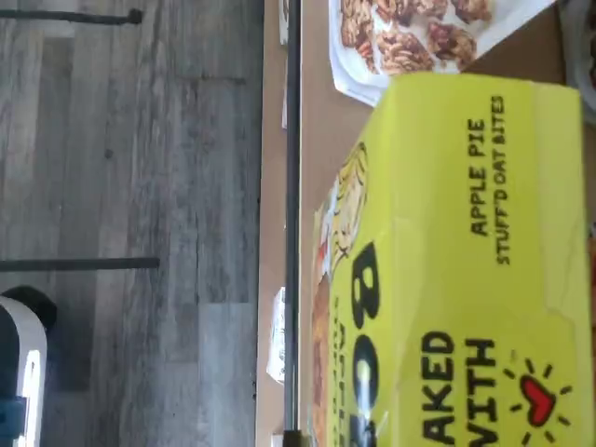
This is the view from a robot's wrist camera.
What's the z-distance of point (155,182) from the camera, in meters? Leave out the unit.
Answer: 1.014
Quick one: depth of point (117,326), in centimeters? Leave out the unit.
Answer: 95.5
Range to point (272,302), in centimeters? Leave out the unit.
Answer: 91.4
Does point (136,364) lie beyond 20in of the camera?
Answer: Yes
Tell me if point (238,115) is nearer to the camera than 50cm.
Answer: No
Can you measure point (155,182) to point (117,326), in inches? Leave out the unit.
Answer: 10.3
